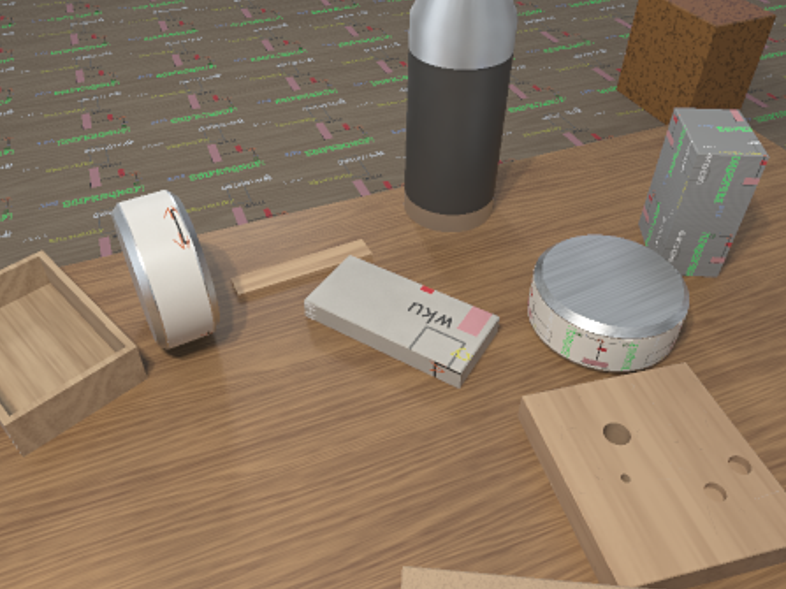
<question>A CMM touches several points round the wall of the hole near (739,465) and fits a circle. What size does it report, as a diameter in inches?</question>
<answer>0.4 inches</answer>
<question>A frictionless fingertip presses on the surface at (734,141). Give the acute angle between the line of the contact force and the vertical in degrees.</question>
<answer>0 degrees</answer>
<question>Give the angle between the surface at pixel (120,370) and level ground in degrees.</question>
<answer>89 degrees</answer>
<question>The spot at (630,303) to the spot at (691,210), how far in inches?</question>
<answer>3.1 inches</answer>
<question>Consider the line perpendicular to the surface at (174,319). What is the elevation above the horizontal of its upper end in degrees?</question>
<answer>2 degrees</answer>
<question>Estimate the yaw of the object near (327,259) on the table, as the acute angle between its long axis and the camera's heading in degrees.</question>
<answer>63 degrees</answer>
